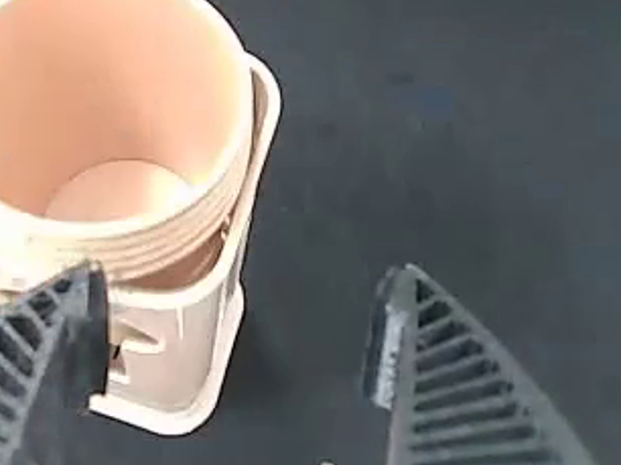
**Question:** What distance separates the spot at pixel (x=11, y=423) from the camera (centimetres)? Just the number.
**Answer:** 9.7

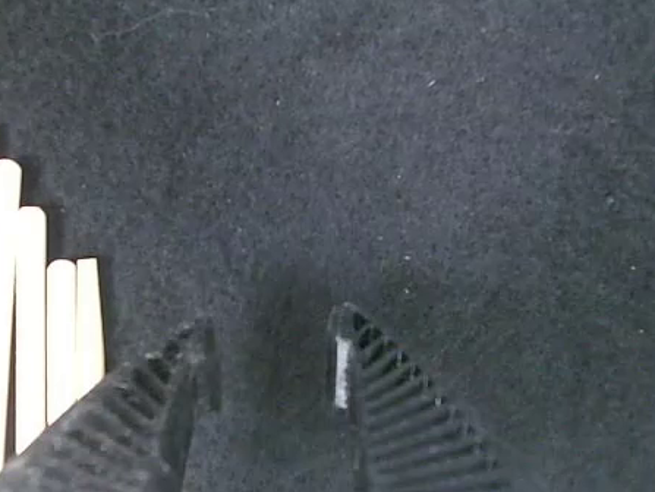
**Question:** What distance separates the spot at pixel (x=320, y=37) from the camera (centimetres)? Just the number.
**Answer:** 14.8

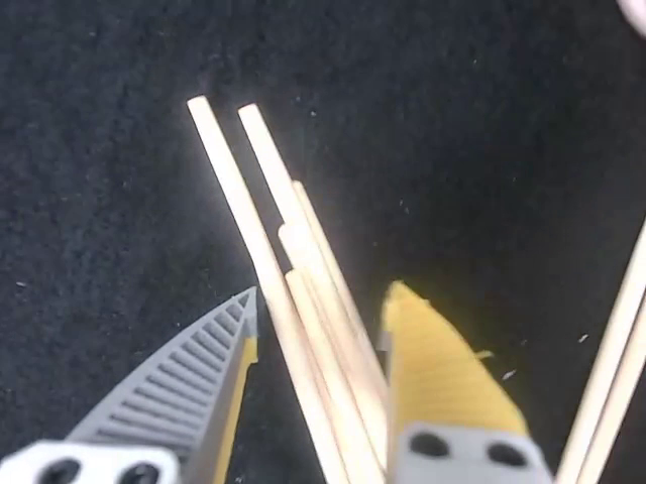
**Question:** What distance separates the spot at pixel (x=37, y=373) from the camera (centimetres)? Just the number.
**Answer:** 13.0

